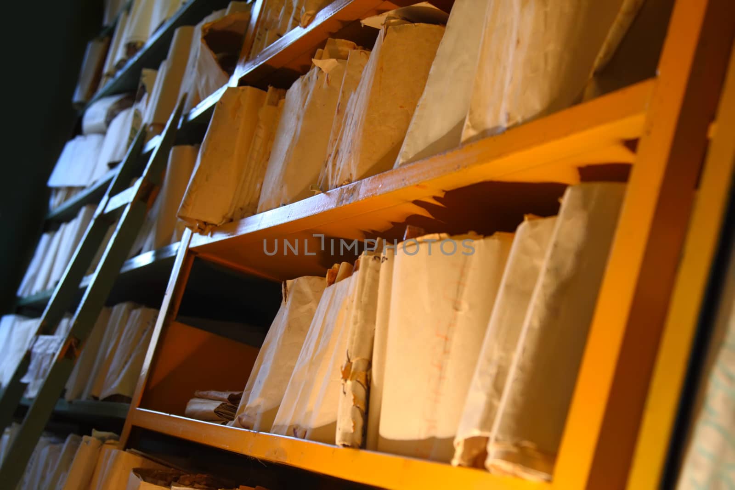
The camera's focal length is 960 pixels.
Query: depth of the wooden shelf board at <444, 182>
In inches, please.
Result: around 51 in
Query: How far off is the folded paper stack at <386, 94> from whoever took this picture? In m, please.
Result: around 1.52 m
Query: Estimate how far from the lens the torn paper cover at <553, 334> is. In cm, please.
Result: around 104 cm
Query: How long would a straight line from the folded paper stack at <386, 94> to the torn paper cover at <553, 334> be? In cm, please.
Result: around 61 cm
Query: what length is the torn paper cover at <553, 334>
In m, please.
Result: around 0.33 m
